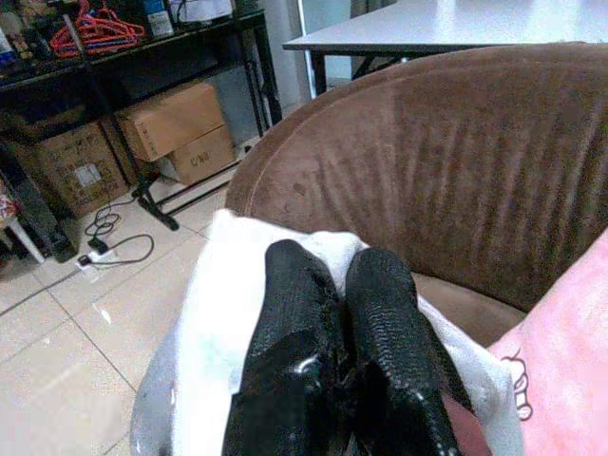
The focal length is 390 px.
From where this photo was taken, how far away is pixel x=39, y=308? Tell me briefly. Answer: Roughly 1.340 meters.
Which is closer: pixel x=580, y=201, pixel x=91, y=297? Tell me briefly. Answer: Pixel x=580, y=201 is in front.
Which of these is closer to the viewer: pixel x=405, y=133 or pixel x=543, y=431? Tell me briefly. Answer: Pixel x=543, y=431 is closer to the camera.
